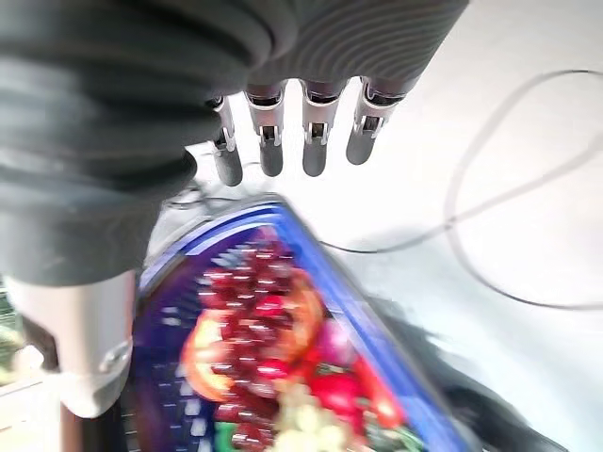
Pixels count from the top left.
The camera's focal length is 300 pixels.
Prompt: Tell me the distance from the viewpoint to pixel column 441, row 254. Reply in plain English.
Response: The estimated depth of pixel column 441, row 254 from the camera is 642 mm.

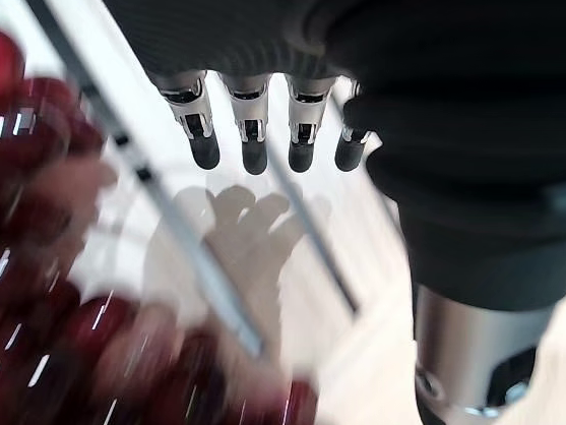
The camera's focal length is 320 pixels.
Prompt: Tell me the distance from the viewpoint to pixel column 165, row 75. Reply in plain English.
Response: The estimated depth of pixel column 165, row 75 from the camera is 96 mm.

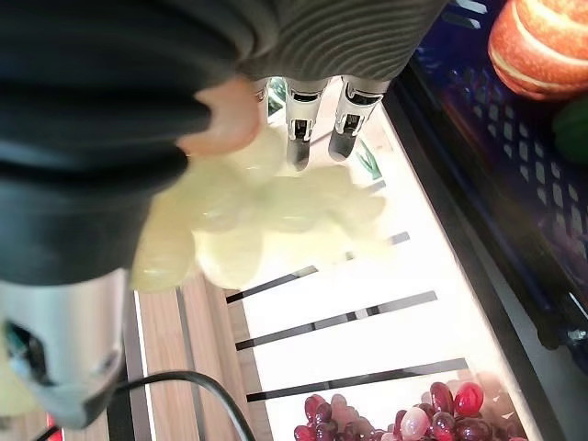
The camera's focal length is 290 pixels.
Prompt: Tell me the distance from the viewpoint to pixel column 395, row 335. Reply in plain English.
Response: The estimated depth of pixel column 395, row 335 from the camera is 349 mm.

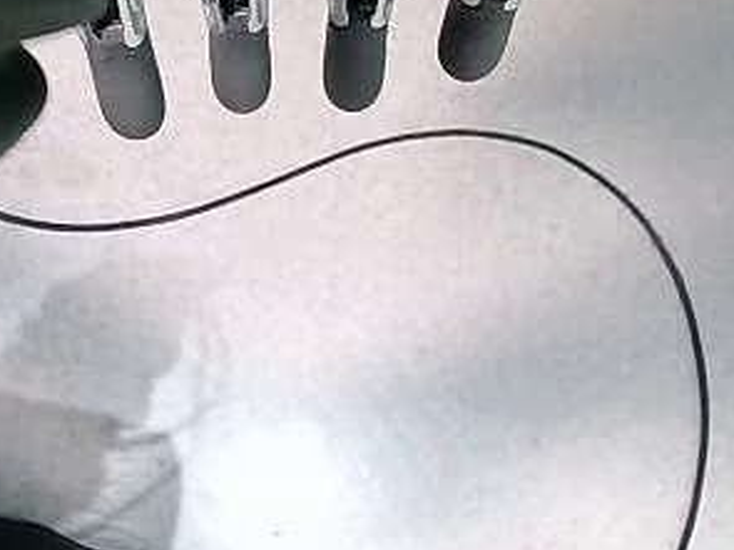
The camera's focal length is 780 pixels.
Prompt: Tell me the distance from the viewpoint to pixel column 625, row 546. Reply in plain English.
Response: The estimated depth of pixel column 625, row 546 from the camera is 532 mm.

